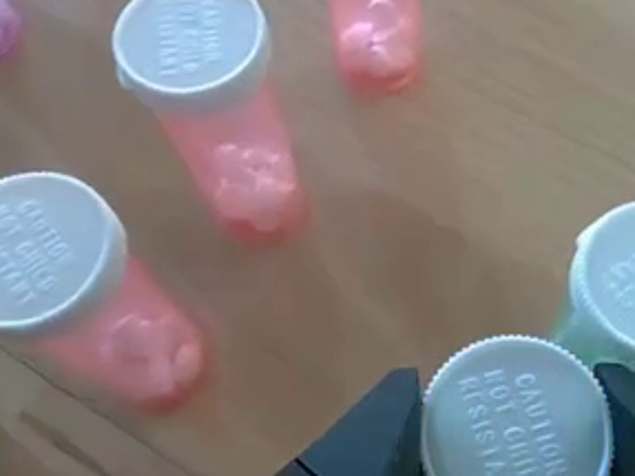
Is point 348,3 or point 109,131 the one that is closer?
point 348,3

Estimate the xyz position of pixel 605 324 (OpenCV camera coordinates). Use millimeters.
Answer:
(43, 13, 101)

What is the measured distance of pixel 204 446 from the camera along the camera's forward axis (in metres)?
0.163

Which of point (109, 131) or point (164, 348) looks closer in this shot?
point (164, 348)

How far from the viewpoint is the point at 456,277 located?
173 mm

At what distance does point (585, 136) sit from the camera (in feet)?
0.612

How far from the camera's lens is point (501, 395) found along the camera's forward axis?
9.1cm

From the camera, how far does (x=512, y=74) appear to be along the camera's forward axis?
0.649 feet

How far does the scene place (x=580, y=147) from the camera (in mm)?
185

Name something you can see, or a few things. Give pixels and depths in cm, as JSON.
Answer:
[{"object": "white-capped bottle", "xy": [518, 435], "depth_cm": 8.8}]

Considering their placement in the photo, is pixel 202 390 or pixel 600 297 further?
pixel 202 390

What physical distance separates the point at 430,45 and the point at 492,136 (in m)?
0.035

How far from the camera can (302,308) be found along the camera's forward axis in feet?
0.573

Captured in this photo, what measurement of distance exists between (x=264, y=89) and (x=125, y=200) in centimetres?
7.1

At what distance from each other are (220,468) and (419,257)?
67mm

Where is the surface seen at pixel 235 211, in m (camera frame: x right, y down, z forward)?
(-0.018, -0.006, 0.174)

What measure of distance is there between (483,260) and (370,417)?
9.8 centimetres

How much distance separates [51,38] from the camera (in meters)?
0.220
